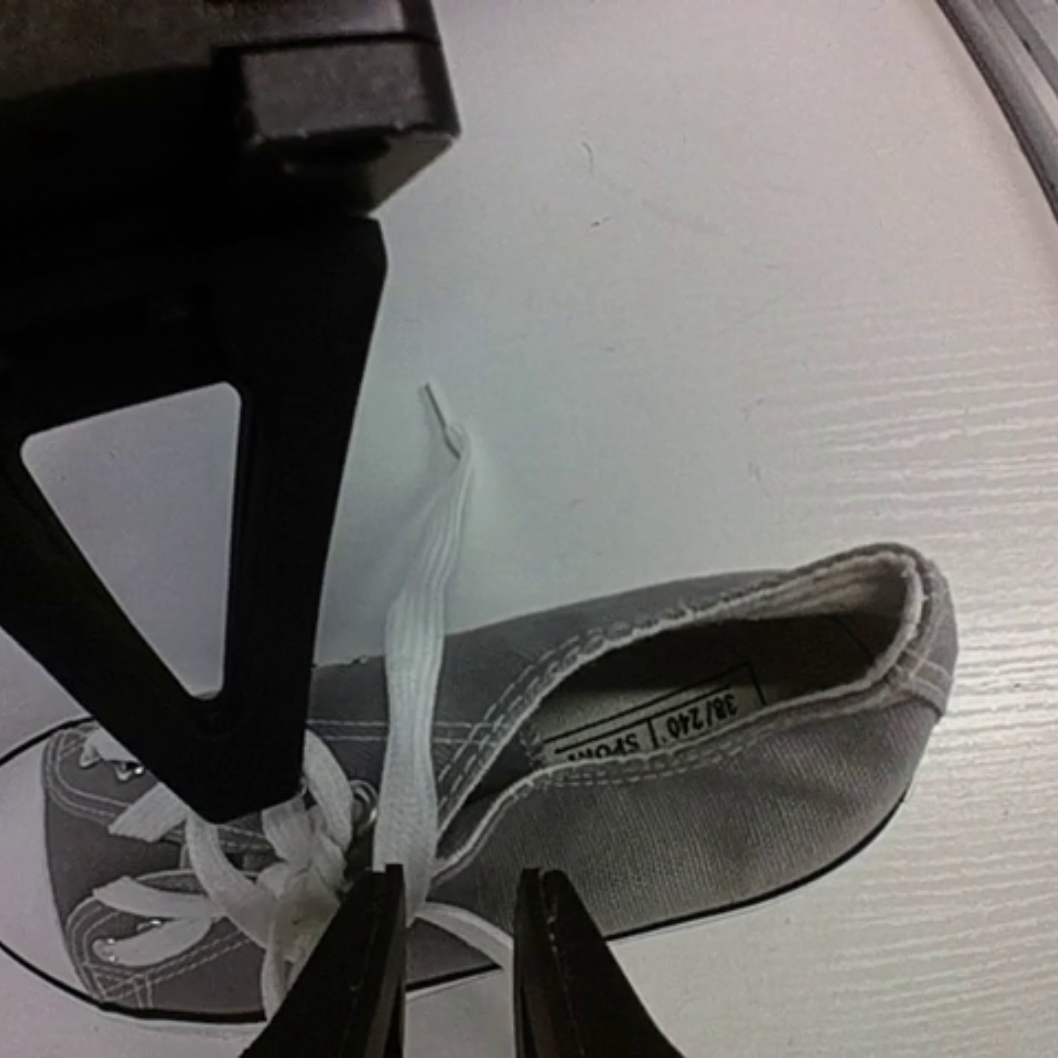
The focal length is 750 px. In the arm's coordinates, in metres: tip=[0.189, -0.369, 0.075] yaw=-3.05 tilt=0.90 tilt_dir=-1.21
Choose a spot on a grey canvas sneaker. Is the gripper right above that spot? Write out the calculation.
Grey canvas sneaker: pixel (691, 743)
Spot straight below the gripper: (523, 880)
Offset right in the image ≈ 0.029 m
Offset up in the image ≈ 0.022 m
Image right, in the arm's axes = (cos(yaw), sin(yaw)) = (cos(-3.05), sin(-3.05)) = (-0.996, -0.091)
Image up, in the arm's axes = (-sin(yaw), cos(yaw)) = (0.091, -0.996)
Move = offset right * image right + offset up * image up = 0.029 * (-0.996, -0.091) + 0.022 * (0.091, -0.996) = (-0.027, -0.025) m
New position = tip + move = (0.189, -0.369) + (-0.027, -0.025) = (0.162, -0.394) m
Distance to move = sqrt((-0.027)^2 + (-0.025)^2) = 0.037 m
Lined up (within 0.02 m)? 0.037 >= 0.02, so no
